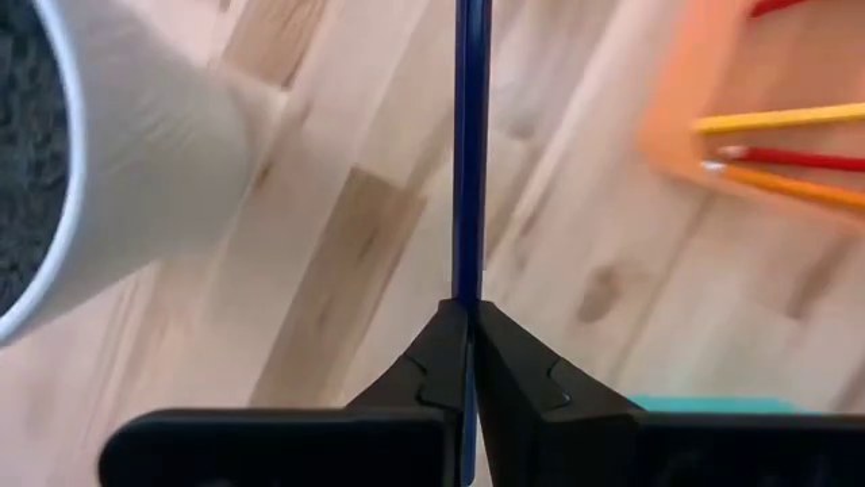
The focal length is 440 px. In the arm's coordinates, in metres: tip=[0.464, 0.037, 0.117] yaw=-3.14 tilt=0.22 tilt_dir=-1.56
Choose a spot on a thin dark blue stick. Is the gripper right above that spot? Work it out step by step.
Thin dark blue stick: at (476, 177)
Going straight down, the gripper lands at: (456, 252)
Offset right in the picture ≈ 0.000 m
Offset up in the picture ≈ 0.036 m
Picture right, in the arm's axes = (cos(yaw), sin(yaw)) = (cos(-3.14), sin(-3.14)) = (-1.000, -0.002)
Picture up, in the arm's axes = (-sin(yaw), cos(yaw)) = (0.002, -1.000)
Move = offset right × picture right + offset up × picture up = 0.000 × (-1.000, -0.002) + 0.036 × (0.002, -1.000) = (0.000, -0.036) m
New position = tip + move = (0.464, 0.037) + (0.000, -0.036) = (0.464, 0.001) m
Length of the move = √(0.000² + (-0.036)²) = 0.036 m
Lined up (within 0.02 m)? 0.036 ≥ 0.02, so no
